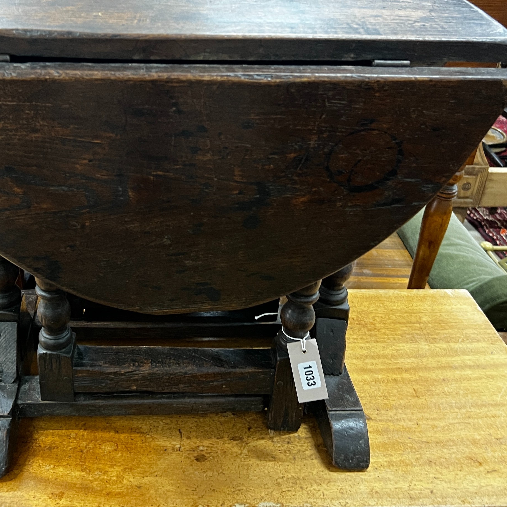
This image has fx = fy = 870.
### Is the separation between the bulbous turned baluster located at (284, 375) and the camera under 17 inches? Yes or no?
no

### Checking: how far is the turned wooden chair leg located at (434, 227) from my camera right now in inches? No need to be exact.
51 inches

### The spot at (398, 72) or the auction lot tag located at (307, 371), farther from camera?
the auction lot tag located at (307, 371)

